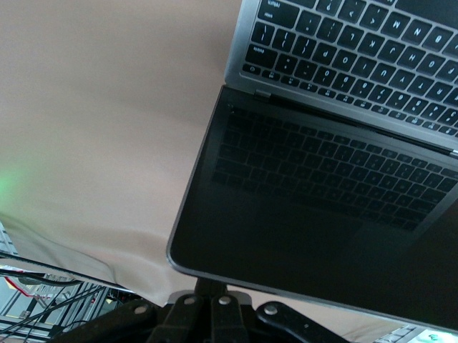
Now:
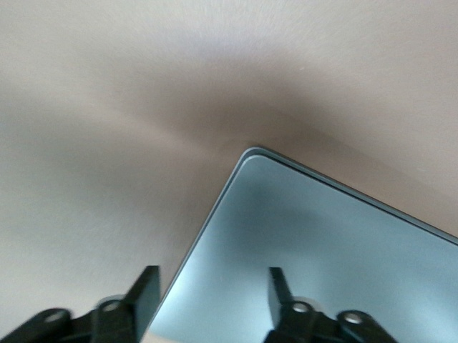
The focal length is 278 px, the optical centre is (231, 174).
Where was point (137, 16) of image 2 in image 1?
out of view
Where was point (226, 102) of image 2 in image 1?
out of view
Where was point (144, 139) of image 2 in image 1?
out of view
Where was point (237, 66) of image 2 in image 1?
out of view
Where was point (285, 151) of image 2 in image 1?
out of view
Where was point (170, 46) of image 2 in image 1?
out of view
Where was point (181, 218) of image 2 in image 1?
out of view
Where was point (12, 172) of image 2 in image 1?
out of view
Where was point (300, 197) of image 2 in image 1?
out of view
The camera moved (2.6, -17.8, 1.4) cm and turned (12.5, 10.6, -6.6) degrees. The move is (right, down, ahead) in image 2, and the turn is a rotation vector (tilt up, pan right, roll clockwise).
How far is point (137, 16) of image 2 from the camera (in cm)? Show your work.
Same point in image 1: out of view, so can't triangulate
Depth ≈ 14.6 cm
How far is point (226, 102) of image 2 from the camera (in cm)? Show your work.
Same point in image 1: out of view, so can't triangulate
Depth ≈ 16.6 cm
